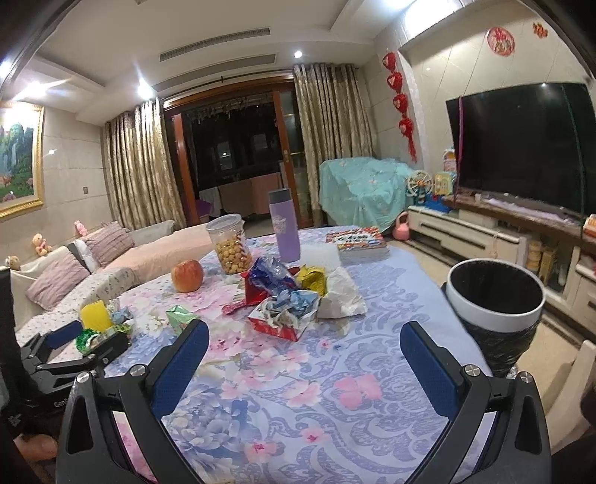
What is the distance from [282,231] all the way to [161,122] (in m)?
2.80

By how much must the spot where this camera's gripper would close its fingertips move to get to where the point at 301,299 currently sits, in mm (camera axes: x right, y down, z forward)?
(-3, 23, 179)

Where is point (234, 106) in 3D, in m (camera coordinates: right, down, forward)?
(-1.049, -2.285, 2.870)

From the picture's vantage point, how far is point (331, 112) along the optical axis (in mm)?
2475

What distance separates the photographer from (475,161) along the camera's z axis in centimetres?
114.2

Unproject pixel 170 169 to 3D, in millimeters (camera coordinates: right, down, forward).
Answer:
(-1651, -1064, 2364)

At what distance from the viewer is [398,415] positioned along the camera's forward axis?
17.5 centimetres

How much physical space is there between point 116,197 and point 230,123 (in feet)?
6.88

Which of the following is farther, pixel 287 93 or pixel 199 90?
pixel 287 93

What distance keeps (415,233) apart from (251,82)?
2.65 metres

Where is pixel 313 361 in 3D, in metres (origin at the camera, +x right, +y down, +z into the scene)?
(0.013, 0.138, 0.276)

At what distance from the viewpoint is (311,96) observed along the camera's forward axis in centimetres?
235.6

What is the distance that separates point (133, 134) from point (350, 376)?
3.35 metres

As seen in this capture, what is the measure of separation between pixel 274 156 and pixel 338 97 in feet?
4.92

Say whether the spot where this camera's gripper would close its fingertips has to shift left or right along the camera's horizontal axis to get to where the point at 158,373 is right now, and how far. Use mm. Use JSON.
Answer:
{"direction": "left", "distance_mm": 53}

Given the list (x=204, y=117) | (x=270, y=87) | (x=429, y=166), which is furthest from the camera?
(x=204, y=117)

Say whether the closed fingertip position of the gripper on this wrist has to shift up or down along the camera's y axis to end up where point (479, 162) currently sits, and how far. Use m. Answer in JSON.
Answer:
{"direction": "up", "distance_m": 0.664}

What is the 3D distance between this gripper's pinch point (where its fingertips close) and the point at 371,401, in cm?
15.8

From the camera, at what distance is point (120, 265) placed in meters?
1.49

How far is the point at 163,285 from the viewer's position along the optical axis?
61.1 centimetres

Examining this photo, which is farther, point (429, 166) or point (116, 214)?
point (116, 214)

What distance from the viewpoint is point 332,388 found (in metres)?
0.23

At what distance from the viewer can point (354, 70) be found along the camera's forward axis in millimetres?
2310

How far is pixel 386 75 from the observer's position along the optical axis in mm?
1905

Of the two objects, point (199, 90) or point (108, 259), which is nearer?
point (108, 259)

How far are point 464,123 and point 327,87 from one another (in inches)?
75.66

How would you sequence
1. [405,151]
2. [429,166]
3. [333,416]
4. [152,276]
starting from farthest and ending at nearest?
[405,151] → [429,166] → [152,276] → [333,416]
